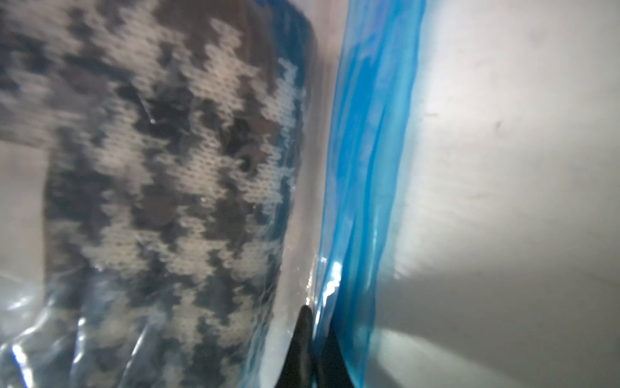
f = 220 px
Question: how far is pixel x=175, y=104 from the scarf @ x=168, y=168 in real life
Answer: 1.7 cm

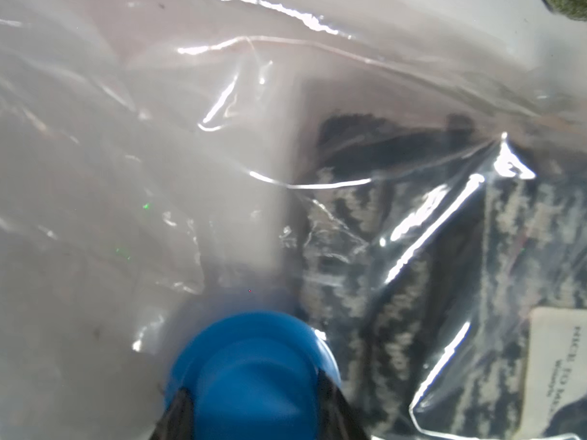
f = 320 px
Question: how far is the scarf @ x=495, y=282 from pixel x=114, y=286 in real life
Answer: 12.0 cm

